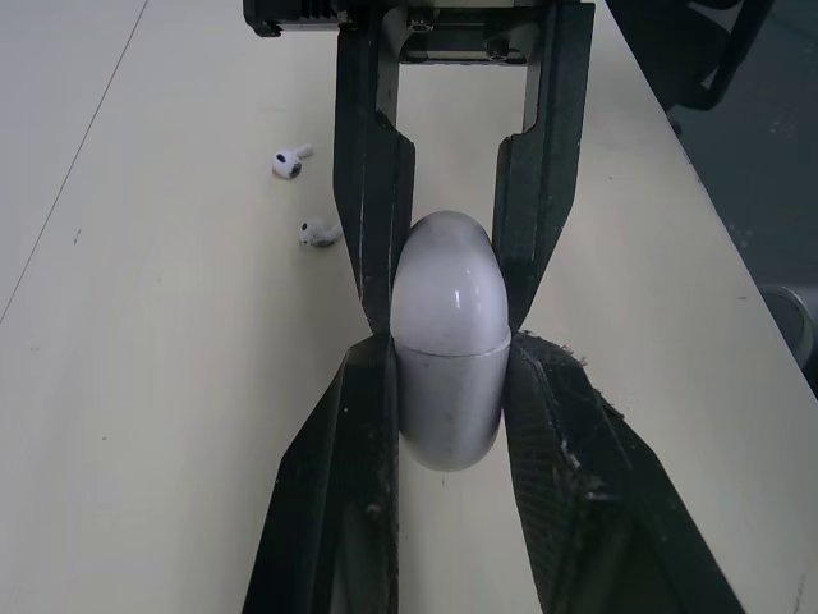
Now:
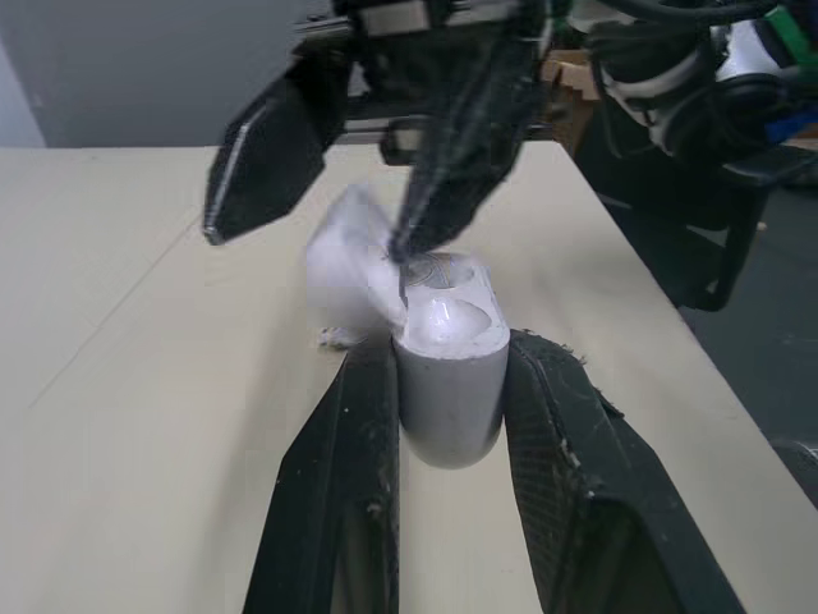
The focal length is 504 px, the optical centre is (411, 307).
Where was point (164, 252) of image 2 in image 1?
[88, 122]
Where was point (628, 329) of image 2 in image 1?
[640, 195]
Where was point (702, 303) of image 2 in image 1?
[695, 101]
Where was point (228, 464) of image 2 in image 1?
[228, 400]
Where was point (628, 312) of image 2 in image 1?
[641, 172]
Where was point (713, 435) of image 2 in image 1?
[724, 320]
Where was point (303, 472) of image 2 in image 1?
on the gripper
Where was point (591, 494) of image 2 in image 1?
on the gripper
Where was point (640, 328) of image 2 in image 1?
[654, 192]
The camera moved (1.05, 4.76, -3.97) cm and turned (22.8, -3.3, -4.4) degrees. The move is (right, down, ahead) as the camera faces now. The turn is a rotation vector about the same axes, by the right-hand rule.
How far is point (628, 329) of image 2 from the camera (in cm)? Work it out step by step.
In image 1: (640, 195)
Lens distortion: small
Corrected for the turn = (640, 195) rotated by (-22.8, 3.3, 4.4) degrees = (676, 418)
Shift in y = 418 - 329 = 89 px
Pixels from centre = 418 - 307 = 111 px
Depth = (focal length × move down - pixels from centre × move ahead) / shift = (504 × 4.76 - 111 × (-3.97)) / 89 = (2399.04 - (-440.67)) / 89 = 2839.71 / 89 = 31.9 cm
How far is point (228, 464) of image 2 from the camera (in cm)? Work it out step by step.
In image 1: (228, 400)
Lens distortion: small
Corrected for the turn = (228, 400) rotated by (-22.8, 3.3, 4.4) degrees = (217, 616)
Shift in y = 616 - 464 = 152 px
Pixels from centre = 616 - 307 = 309 px
Depth = (focal length × move down - pixels from centre × move ahead) / shift = (504 × 4.76 - 309 × (-3.97)) / 152 = (2399.04 - (-1226.73)) / 152 = 3625.77 / 152 = 23.9 cm
